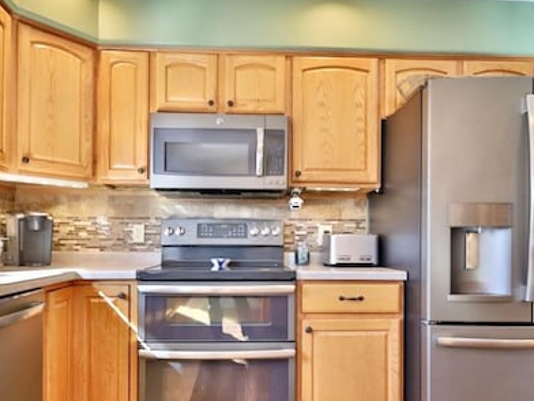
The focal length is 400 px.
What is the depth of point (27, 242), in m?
2.10
